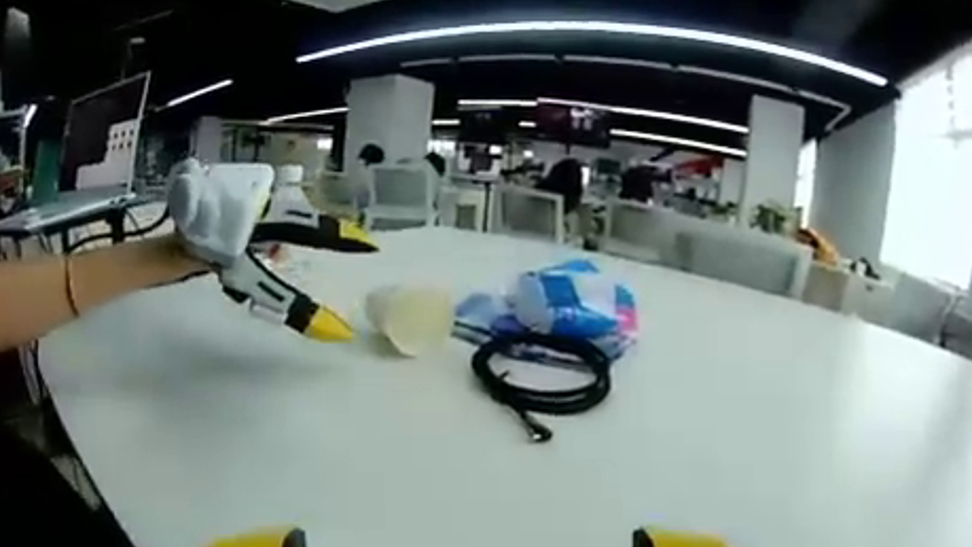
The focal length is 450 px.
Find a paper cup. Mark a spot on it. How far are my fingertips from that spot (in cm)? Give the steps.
Where the fingertips would meet: pixel (492, 520), depth ≈ 12.8 cm
Paper cup: pixel (411, 316), depth ≈ 44.4 cm
Ahead = object depth − fingertip depth = 44.4 − 12.8 = 31.6 cm
Right of the fingertips ≈ -5.4 cm
Down from the fingertips ≈ -7.5 cm
Total distance = √(ahead² + right² + down²) = √(31.6² + (-5.4)² + (-7.5)²) = 32.9 cm
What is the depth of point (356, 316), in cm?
54.5
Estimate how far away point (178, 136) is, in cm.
466.3
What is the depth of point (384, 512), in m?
0.238
